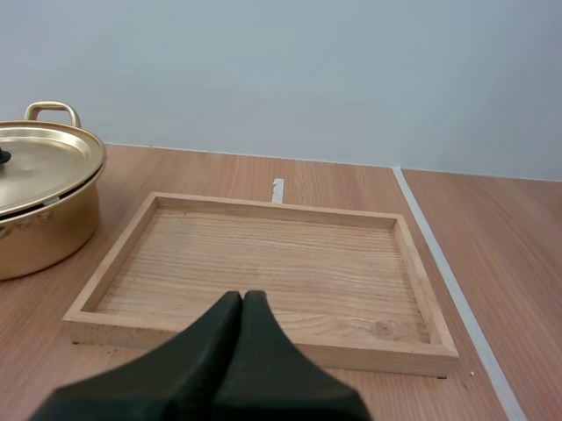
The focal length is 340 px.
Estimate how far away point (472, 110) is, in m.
0.437
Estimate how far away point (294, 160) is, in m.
0.485
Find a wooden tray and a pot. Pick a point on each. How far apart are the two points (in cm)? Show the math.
Wooden tray: at (342, 276), depth ≈ 29.6 cm
Pot: at (51, 161), depth ≈ 29.2 cm
Difference across the image ≈ 27.2 cm
Depth difference = 29.6 − 29.2 = 0.4 cm
Total distance = √(difference across the image² + depth difference²) = √(27.2² + 0.4²) = 27.2 cm
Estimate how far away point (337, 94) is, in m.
0.434
